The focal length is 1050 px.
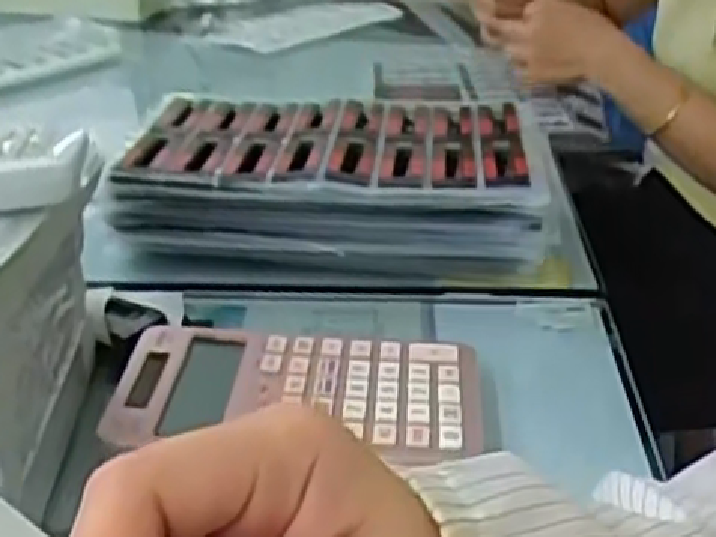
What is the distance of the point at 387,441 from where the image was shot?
481 millimetres

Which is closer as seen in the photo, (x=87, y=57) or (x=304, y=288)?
(x=304, y=288)

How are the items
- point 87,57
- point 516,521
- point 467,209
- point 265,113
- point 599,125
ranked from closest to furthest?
point 516,521
point 467,209
point 265,113
point 599,125
point 87,57

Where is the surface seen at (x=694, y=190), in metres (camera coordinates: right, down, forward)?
(0.333, -0.078, 1.029)

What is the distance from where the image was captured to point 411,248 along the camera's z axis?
63.9 centimetres

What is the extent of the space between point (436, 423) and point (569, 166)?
1341 millimetres

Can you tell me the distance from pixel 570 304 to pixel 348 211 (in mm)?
146

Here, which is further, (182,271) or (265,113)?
(265,113)

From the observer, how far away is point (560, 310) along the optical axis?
2.043ft

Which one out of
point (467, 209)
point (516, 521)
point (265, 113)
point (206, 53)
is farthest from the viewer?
point (206, 53)

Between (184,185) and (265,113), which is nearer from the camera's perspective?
(184,185)

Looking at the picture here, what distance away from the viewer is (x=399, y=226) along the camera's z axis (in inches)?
25.09

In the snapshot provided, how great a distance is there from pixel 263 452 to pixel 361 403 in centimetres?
29.2

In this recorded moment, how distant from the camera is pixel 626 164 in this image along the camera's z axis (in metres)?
1.830

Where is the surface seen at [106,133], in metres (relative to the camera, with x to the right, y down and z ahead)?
(-0.243, -0.131, 1.024)

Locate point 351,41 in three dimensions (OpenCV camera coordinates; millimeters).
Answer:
(-9, -293, 1358)

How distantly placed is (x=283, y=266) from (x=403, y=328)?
0.280ft

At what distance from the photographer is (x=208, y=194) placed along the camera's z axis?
0.656 m

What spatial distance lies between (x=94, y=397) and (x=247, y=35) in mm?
915

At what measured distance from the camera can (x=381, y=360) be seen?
21.53 inches

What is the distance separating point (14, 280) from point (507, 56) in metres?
0.894

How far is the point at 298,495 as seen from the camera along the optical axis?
218 mm

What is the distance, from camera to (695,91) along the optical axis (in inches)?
38.48
